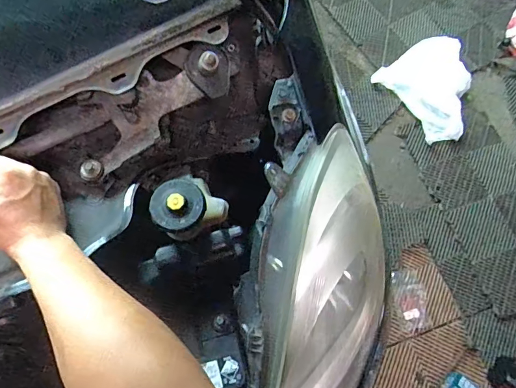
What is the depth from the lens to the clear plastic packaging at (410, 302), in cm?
137.5
